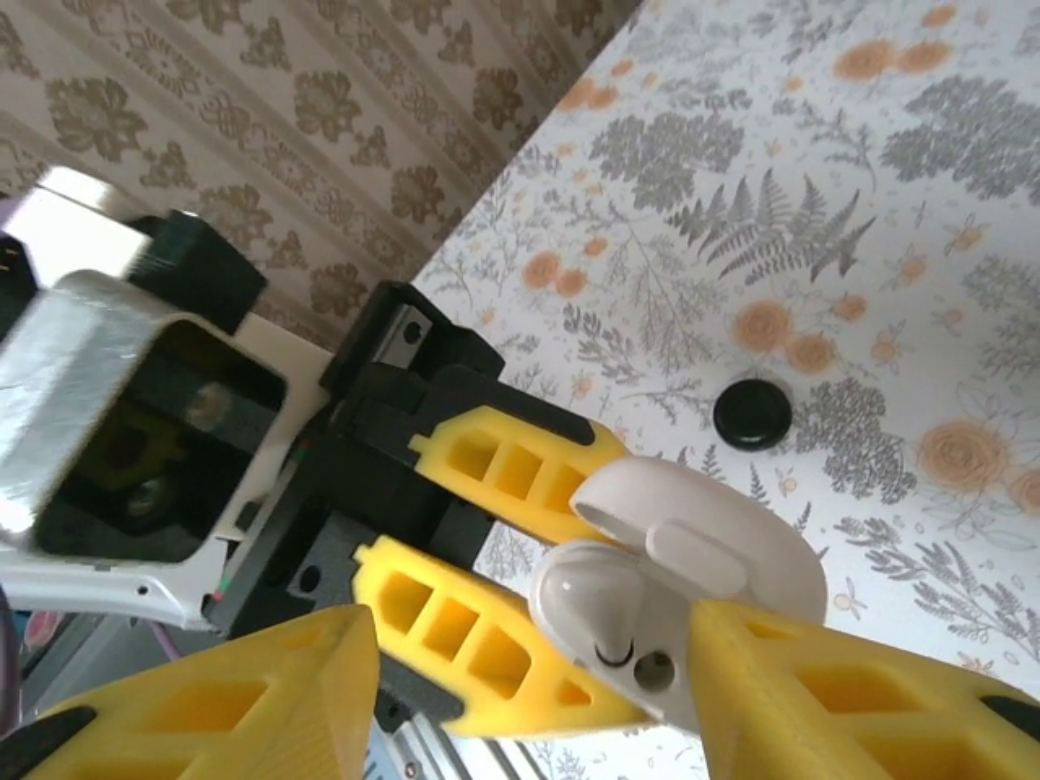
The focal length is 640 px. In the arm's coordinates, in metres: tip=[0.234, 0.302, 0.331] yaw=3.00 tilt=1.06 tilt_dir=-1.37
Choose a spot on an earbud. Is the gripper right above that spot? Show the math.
Earbud: pixel (590, 593)
Going straight down, the gripper lands at: (591, 647)
Gap right in the picture ≈ 0.001 m
Gap up in the picture ≈ 0.008 m
Picture right, in the arm's axes = (cos(yaw), sin(yaw)) = (cos(3.00), sin(3.00)) = (-0.990, 0.141)
Picture up, in the arm's axes = (-sin(yaw), cos(yaw)) = (-0.141, -0.990)
Move = gap right × picture right + gap up × picture up = 0.001 × (-0.990, 0.141) + 0.008 × (-0.141, -0.990) = (-0.002, -0.008) m
Target = tip + move = (0.234, 0.302) + (-0.002, -0.008) = (0.232, 0.294) m
Distance to move = √((-0.002)² + (-0.008)²) = 0.008 m
Lined up (within 0.02 m)? 0.008 < 0.02, so yes
